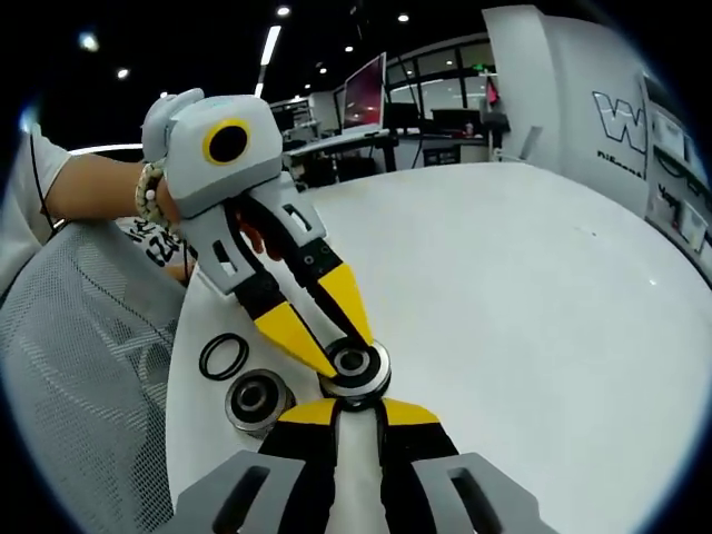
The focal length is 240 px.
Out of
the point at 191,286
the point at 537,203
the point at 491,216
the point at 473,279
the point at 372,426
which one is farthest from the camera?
the point at 537,203

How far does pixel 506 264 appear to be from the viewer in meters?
0.204

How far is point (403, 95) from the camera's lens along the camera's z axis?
127.53 inches

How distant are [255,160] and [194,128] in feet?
0.143

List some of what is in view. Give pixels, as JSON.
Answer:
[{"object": "black rubber ring", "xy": [356, 348]}]

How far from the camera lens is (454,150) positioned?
180.6 centimetres

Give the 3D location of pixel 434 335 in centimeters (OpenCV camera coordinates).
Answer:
(5.2, 3.6, 15.4)

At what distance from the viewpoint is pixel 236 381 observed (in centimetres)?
12.0

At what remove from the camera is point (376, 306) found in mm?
184

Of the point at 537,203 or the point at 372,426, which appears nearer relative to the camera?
the point at 372,426

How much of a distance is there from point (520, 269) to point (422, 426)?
0.637ft

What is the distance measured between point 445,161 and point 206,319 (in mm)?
2246

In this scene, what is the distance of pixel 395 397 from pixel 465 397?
0.041 m

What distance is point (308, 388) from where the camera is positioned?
13.3cm

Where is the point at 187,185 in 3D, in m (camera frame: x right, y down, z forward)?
(-0.089, -0.051, 0.090)

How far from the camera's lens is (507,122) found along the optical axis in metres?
1.489

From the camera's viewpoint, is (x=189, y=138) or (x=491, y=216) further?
(x=491, y=216)

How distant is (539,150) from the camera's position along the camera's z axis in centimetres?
130.4
